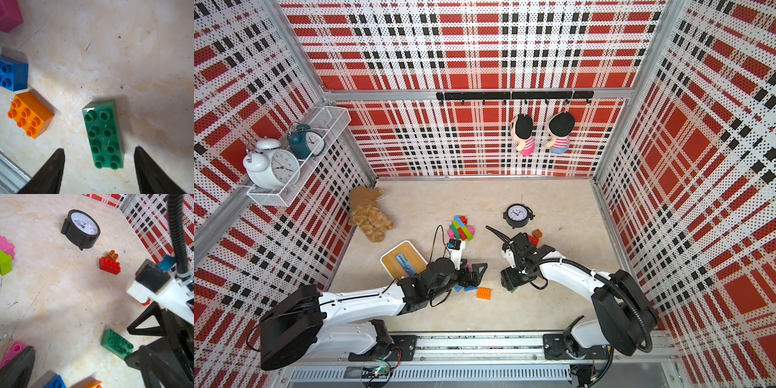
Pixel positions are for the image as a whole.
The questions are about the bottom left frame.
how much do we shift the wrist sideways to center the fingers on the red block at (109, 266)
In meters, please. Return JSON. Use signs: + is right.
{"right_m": 0.070}
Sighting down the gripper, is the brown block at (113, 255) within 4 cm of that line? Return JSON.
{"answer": false}
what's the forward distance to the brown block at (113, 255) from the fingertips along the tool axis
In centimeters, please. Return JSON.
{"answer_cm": 29.3}
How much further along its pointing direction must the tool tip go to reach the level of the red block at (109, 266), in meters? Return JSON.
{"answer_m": 0.246}
